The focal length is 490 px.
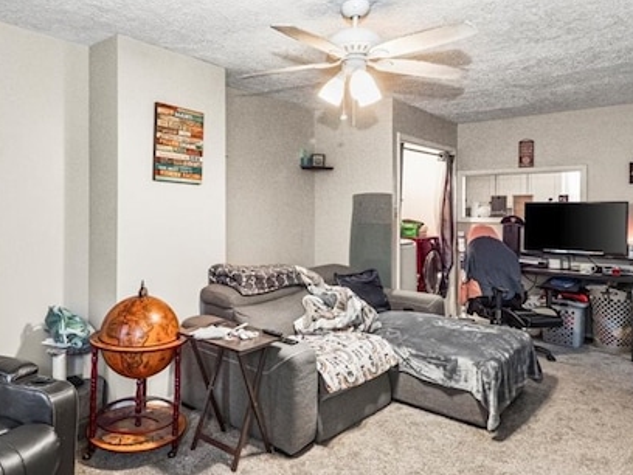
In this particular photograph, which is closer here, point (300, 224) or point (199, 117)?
point (199, 117)

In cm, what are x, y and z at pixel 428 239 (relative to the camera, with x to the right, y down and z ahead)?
(126, 2, 582)

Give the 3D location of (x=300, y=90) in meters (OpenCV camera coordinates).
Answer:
(-0.16, -1.32, 4.36)

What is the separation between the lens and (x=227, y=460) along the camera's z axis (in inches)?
105

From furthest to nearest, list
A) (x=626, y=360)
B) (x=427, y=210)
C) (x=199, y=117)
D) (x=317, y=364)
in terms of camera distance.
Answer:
1. (x=427, y=210)
2. (x=626, y=360)
3. (x=199, y=117)
4. (x=317, y=364)

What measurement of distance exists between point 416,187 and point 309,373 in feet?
15.7

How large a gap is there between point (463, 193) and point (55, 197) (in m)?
4.83

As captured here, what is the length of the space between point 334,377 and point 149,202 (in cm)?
160

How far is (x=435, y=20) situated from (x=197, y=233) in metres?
2.06

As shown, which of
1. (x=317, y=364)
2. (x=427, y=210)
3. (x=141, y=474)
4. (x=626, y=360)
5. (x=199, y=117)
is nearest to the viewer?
(x=141, y=474)

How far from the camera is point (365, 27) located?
2.89m

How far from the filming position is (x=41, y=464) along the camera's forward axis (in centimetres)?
184

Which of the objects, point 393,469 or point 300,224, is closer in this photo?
point 393,469

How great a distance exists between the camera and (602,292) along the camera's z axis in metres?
5.34

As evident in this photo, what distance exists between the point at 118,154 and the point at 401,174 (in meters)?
3.03

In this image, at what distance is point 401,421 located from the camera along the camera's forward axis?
3304 millimetres

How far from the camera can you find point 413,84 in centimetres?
430

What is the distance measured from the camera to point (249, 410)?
269 centimetres

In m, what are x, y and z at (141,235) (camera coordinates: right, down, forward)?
(-1.15, -0.02, 3.08)

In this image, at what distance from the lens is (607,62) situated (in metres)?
3.87

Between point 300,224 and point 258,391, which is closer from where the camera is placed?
point 258,391

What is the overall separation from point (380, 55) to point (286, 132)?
2295 mm

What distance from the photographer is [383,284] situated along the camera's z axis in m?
4.91
